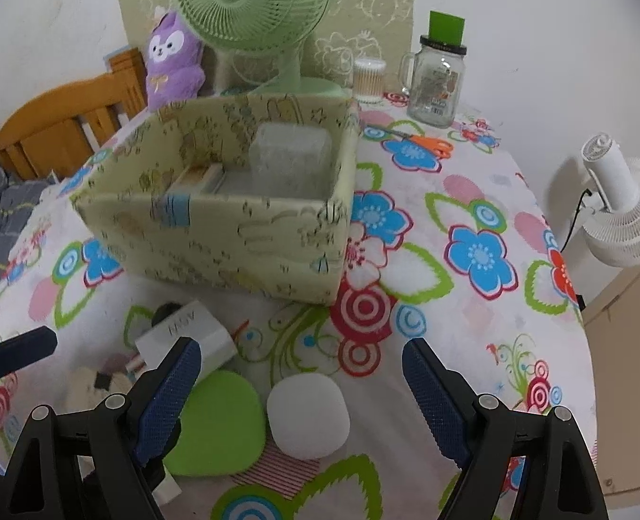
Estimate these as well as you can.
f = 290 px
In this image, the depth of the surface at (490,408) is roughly 6.6 centimetres.
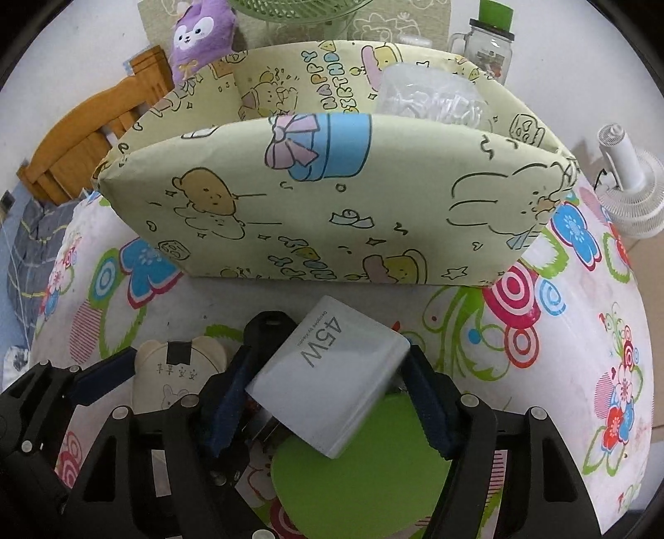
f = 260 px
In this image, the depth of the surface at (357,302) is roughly 13.8 centimetres.
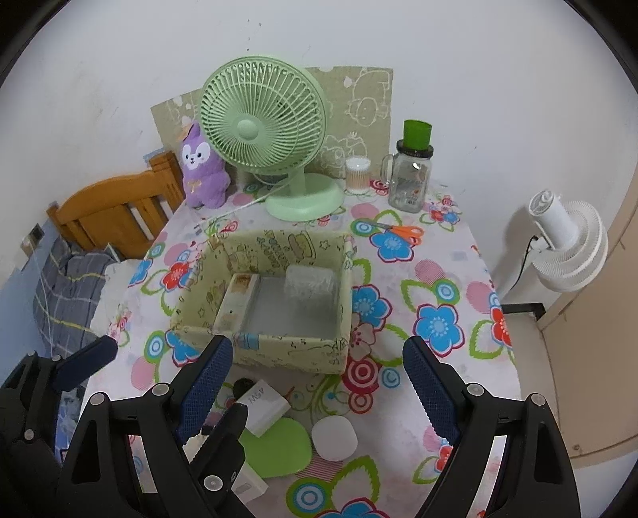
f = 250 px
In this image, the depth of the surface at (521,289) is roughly 88.4 centimetres.
